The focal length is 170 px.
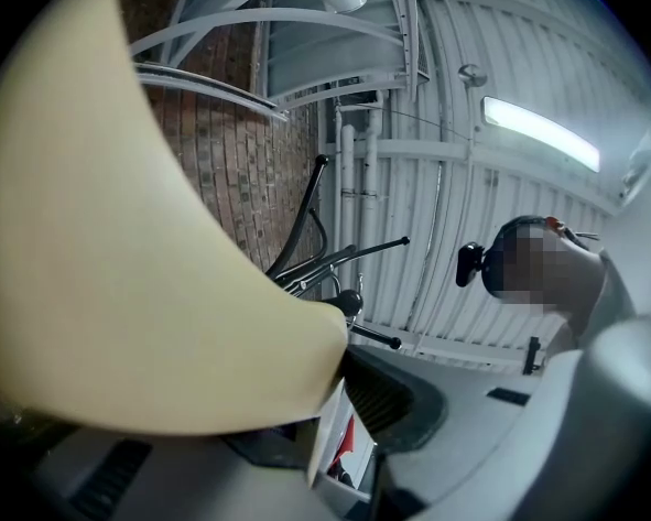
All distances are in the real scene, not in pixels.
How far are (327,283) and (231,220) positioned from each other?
117.1 cm

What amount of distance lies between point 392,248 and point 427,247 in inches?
13.83

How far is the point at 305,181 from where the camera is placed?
1.146 metres

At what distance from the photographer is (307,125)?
3.367 ft

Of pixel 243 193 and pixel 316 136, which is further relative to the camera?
pixel 316 136

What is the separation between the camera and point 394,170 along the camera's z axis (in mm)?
1364

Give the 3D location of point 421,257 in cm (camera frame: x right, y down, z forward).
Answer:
(96.7, -3.5, 154.4)

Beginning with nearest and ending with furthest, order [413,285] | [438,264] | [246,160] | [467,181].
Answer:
[246,160] < [467,181] < [438,264] < [413,285]

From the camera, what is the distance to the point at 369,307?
2004 millimetres

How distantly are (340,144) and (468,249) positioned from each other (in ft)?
3.796

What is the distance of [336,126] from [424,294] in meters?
1.807

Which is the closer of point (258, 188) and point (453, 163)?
point (258, 188)

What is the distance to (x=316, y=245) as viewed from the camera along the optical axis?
1.467 meters

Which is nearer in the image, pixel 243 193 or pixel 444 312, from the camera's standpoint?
pixel 243 193

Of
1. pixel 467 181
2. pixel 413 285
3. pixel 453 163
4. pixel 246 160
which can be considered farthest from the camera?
pixel 413 285

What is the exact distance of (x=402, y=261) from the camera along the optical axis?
5.380ft

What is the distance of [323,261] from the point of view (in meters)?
0.342

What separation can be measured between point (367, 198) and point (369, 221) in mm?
175

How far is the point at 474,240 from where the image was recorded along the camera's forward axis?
1.252 m

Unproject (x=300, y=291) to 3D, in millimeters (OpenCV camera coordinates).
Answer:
(-38, 47, 248)

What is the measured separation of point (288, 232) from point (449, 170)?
1467 millimetres

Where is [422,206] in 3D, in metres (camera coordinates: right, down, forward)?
(0.900, -0.504, 1.381)

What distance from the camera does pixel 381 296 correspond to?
1.883m
